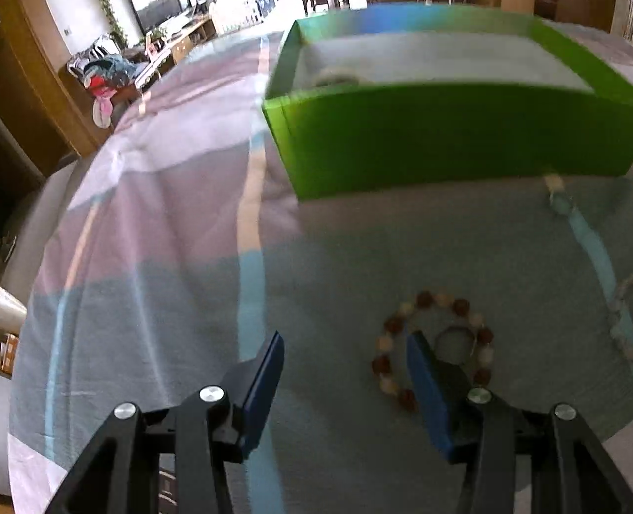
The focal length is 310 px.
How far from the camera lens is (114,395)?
0.489 feet

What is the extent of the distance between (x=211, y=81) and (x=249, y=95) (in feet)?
0.39

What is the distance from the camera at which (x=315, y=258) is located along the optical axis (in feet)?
0.55

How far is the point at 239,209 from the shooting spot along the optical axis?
201 mm

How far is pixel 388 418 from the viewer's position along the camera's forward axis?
117mm

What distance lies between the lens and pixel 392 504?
94 millimetres

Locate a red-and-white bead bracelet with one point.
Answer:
(435, 349)

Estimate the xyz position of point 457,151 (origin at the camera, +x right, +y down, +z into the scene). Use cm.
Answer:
(8.0, -6.1, 15.5)

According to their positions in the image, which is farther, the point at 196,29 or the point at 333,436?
the point at 196,29

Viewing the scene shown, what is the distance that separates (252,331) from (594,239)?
0.21 metres

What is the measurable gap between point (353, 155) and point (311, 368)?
11.4 cm

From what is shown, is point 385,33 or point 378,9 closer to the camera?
point 378,9

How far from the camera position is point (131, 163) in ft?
0.93

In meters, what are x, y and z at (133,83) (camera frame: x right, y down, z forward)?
(-1.680, -1.535, 2.037)

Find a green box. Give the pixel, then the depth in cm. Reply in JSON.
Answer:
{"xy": [462, 134], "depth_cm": 14.3}

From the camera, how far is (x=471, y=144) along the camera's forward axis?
14.9cm

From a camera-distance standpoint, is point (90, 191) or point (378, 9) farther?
point (90, 191)

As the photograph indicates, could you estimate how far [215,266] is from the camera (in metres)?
0.18

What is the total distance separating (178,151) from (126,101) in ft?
10.35
